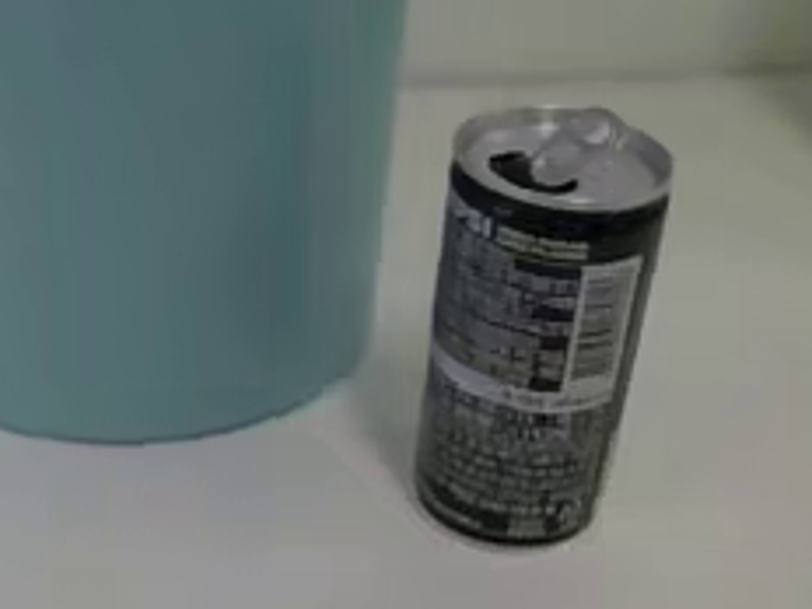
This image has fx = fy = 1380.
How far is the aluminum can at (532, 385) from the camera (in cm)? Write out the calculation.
Actual span: about 11.0 cm
Opposite edges: (511, 543), (569, 109)
Span in the image = sqrt((569 - 511)^2 + (543 - 109)^2) = 438 px
Distance from the camera = focal length * actual span / span in the image = 1380 * 11.0 / 438 = 34.7 cm
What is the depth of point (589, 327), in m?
0.32
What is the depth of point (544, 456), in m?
0.34
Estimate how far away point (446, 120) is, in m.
0.58
